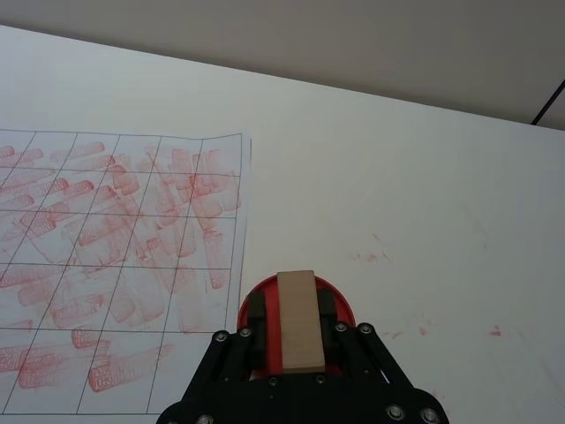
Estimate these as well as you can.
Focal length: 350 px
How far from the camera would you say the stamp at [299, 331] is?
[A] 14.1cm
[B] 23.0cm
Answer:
[A]
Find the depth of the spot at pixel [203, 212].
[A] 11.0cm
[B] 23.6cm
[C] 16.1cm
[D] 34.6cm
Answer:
[B]
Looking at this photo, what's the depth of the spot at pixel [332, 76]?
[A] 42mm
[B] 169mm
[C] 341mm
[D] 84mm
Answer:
[C]
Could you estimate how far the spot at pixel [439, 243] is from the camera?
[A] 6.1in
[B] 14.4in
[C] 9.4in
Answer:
[C]
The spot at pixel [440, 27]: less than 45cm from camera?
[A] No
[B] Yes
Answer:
[B]
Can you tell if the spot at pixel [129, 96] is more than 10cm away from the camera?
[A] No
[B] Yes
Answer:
[B]
